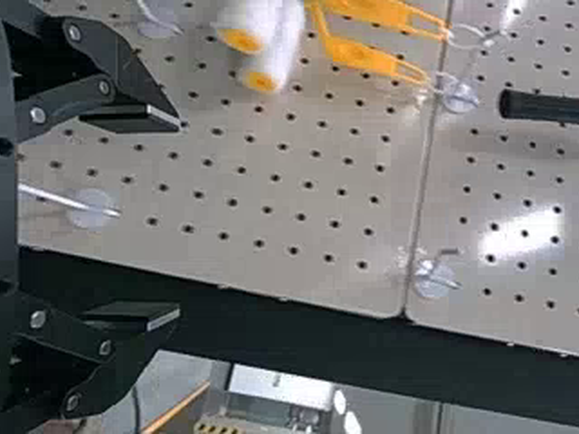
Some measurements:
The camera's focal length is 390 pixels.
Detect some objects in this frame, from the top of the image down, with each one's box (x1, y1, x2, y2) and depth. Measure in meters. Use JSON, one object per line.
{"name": "white paint roller", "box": [237, 0, 306, 94], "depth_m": 0.321}
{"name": "white paint roller", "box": [212, 0, 282, 54], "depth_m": 0.263}
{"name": "yellow plastic handle", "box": [306, 2, 429, 85], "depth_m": 0.339}
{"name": "metal pegboard hook", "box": [440, 74, 481, 114], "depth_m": 0.370}
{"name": "metal pegboard hook", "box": [18, 183, 121, 217], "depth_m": 0.294}
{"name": "metal pegboard hook", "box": [414, 248, 463, 300], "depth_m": 0.332}

